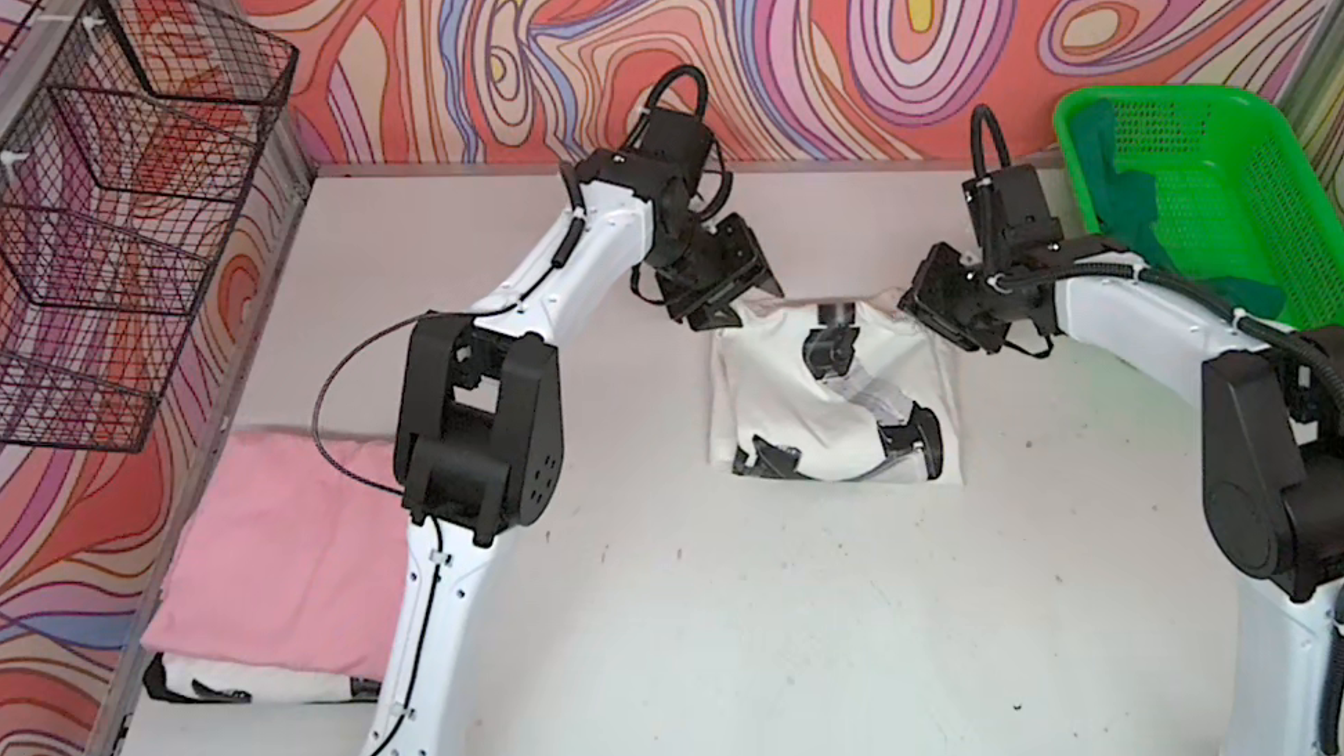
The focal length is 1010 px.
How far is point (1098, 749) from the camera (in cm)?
82.9
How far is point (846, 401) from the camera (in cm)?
99.9
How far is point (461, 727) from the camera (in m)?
0.68
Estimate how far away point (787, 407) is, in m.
0.98
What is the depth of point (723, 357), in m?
1.02
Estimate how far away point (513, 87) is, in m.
1.20
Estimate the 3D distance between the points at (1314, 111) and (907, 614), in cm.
78.1
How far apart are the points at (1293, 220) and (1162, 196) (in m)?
0.15
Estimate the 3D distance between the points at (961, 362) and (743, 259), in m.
0.28
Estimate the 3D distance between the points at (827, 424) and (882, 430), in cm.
5.2
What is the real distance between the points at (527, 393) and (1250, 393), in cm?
41.2
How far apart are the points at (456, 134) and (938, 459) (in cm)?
70.4
